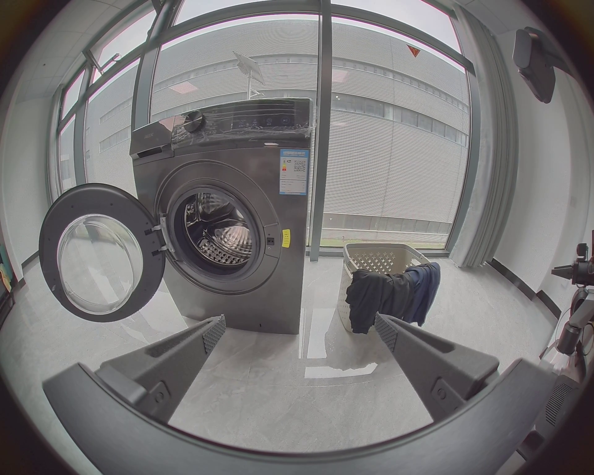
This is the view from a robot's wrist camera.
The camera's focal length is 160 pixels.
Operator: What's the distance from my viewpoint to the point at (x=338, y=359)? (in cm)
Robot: 53.7 cm
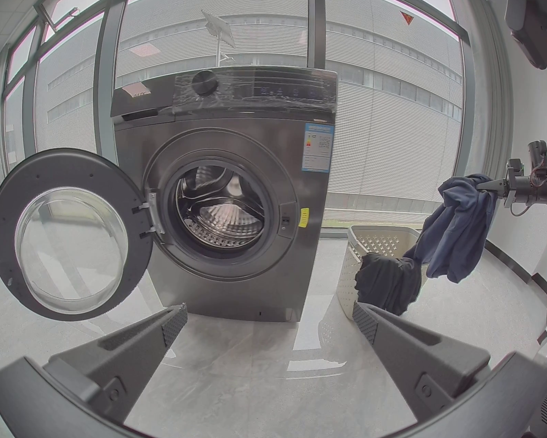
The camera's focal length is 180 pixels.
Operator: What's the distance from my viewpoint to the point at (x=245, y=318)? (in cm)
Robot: 64.6 cm
